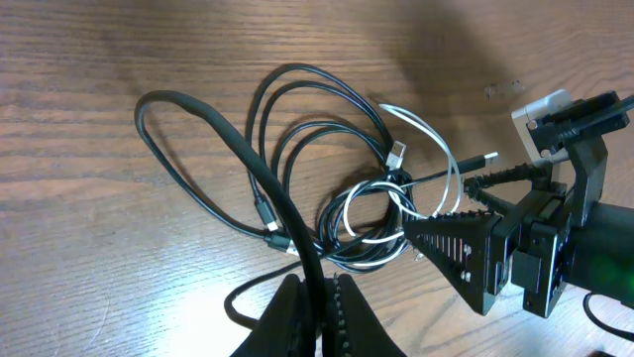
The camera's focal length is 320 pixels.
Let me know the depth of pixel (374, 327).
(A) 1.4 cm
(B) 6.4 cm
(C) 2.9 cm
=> B
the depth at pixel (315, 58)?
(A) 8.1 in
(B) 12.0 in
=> B
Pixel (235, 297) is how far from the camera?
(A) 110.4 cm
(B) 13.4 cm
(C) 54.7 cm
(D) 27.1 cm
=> D
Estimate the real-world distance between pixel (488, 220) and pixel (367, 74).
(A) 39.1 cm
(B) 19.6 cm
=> B
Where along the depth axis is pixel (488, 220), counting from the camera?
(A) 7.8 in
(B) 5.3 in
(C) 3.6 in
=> A
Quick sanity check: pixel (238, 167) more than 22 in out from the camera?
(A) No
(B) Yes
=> A
